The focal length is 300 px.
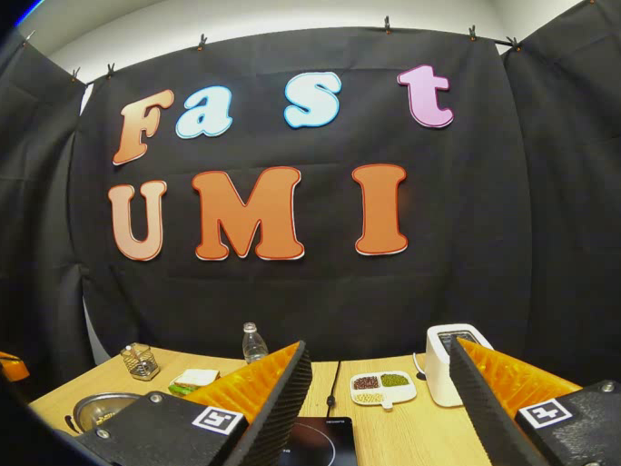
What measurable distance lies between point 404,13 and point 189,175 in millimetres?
1363

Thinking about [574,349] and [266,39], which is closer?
[574,349]

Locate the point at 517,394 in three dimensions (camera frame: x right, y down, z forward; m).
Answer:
(0.073, 0.073, 0.073)

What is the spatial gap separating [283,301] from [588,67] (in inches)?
54.85

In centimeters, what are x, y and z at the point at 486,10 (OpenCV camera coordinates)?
(91.7, -148.5, 96.2)

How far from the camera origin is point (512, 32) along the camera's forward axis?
916 mm

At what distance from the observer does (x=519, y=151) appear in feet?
2.734

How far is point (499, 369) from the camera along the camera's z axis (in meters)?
0.095

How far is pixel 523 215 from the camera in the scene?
0.846 m

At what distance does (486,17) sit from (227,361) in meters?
2.247

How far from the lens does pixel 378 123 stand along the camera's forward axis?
899 millimetres

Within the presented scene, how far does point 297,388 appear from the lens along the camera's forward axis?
0.121 metres

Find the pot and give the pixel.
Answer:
(100, 409)

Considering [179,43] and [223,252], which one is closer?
[223,252]

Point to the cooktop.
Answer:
[313,465]

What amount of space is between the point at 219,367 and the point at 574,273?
1225mm

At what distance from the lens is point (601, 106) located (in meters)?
0.461

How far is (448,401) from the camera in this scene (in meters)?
0.486

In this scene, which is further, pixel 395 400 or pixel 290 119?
pixel 290 119
